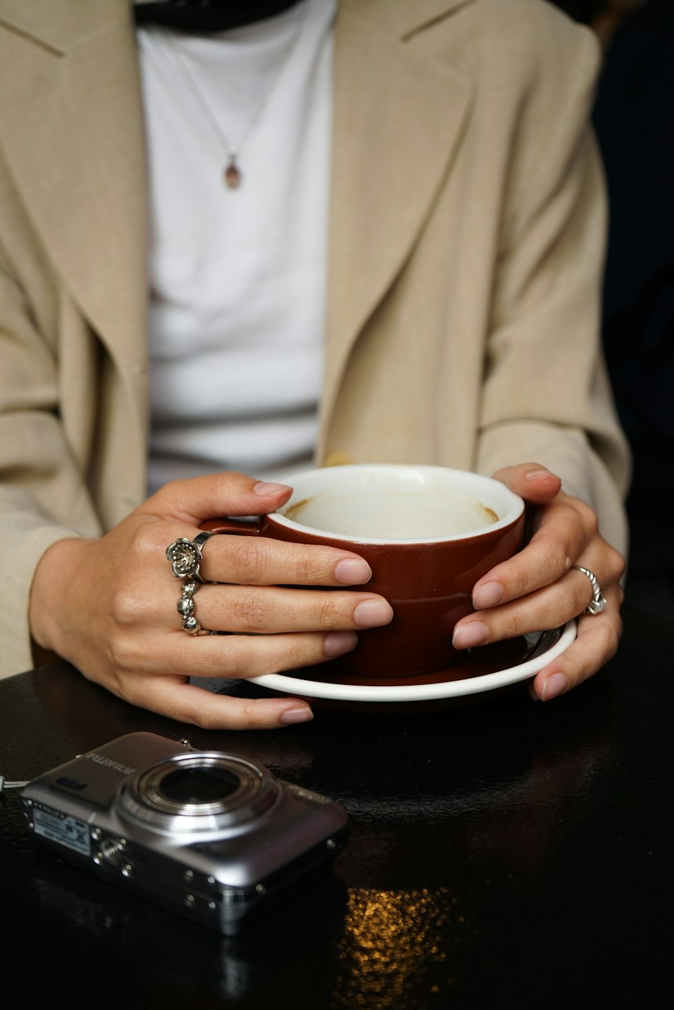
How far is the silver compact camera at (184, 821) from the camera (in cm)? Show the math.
Edge pixels: (21, 792), (346, 821)
Real size ≈ 13.3 cm
Size in the image = √((346 − 21)² + (821 − 792)²) = 326 px
Focal length ≈ 980 px
Depth = focal length × real size / size in the image = 980 × 13.3 / 326 = 40.0 cm
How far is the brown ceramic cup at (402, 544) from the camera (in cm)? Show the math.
Edge pixels: (254, 530), (523, 530)
Real size ≈ 15.6 cm
Size in the image = 523 − 254 = 269 px
Depth = focal length × real size / size in the image = 980 × 15.6 / 269 = 56.8 cm
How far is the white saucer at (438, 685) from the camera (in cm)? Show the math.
Edge pixels: (262, 688), (575, 634)
Real size ≈ 17.0 cm
Size in the image = √((575 − 262)² + (688 − 634)²) = 318 px
Depth = focal length × real size / size in the image = 980 × 17.0 / 318 = 52.4 cm
